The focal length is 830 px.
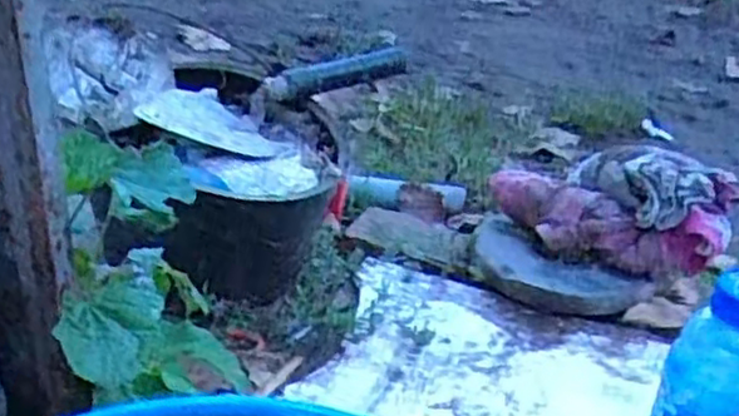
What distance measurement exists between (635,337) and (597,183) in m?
0.181

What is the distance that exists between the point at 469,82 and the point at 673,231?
31.94 inches

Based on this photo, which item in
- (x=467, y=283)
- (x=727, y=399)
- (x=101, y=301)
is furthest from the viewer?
(x=467, y=283)

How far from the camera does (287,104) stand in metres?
0.912

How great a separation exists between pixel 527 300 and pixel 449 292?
0.279ft

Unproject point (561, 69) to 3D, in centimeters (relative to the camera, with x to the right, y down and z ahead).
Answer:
(39.0, -28.2, 172.9)

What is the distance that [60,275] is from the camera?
1.573 feet

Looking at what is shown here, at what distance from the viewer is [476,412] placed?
76.1 centimetres

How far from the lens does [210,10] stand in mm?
1955

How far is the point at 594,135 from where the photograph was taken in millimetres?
1474

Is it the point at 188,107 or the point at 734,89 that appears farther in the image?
the point at 734,89

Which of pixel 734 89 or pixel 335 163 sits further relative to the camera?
pixel 734 89

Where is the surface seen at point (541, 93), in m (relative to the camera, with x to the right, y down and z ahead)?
(0.330, -0.221, 1.631)

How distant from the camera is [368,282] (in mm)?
929

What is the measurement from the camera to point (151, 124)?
79.4 centimetres

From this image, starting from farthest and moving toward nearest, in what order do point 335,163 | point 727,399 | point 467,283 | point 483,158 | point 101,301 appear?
1. point 483,158
2. point 467,283
3. point 335,163
4. point 727,399
5. point 101,301

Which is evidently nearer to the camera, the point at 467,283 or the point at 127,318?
the point at 127,318

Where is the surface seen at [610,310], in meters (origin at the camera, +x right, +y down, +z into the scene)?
(0.255, 0.109, 0.895)

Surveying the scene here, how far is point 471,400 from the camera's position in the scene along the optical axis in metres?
0.775

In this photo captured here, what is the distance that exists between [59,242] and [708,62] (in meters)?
1.715

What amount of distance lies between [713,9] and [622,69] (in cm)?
60.6

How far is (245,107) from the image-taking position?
3.110 ft

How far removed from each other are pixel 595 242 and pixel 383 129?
18.95 inches
